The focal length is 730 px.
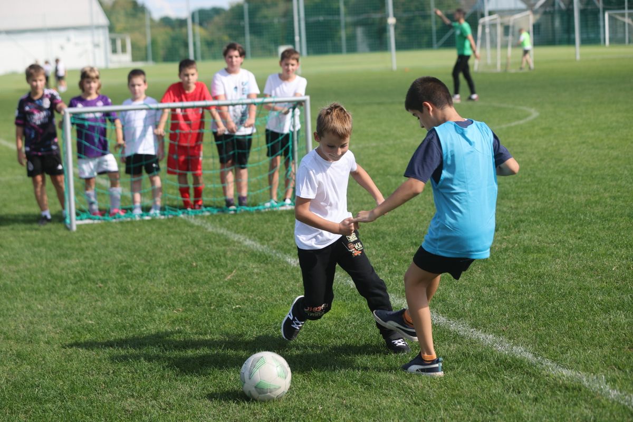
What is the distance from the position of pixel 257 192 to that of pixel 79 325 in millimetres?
4567

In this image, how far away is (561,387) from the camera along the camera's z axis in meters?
3.72

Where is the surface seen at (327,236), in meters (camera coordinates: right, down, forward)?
(0.07, 0.15, 4.32)

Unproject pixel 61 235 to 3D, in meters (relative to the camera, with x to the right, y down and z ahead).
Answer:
(-2.83, 0.27, 8.09)

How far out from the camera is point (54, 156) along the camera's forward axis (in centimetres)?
867

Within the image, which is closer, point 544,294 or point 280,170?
point 544,294

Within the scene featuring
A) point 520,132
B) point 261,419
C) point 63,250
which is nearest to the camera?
point 261,419

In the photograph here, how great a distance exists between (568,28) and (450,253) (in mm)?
42889

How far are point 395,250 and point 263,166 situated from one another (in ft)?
17.0

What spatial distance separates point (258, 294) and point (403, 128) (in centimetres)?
928

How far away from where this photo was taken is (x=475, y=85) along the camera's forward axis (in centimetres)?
2344

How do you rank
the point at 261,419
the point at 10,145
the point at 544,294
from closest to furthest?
the point at 261,419, the point at 544,294, the point at 10,145

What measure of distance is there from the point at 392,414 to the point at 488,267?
8.26 feet

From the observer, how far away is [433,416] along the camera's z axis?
354cm

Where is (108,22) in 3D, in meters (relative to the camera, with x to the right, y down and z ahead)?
(-16.84, -15.22, 59.00)

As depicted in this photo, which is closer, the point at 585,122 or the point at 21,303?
the point at 21,303

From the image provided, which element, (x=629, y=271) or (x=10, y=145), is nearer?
(x=629, y=271)

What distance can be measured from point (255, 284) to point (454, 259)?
2.42 m

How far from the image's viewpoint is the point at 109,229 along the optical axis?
8172 millimetres

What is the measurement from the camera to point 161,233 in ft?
25.7

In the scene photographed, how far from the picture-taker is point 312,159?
4.18 metres

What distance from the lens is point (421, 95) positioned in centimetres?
380

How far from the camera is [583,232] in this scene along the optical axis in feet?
21.4
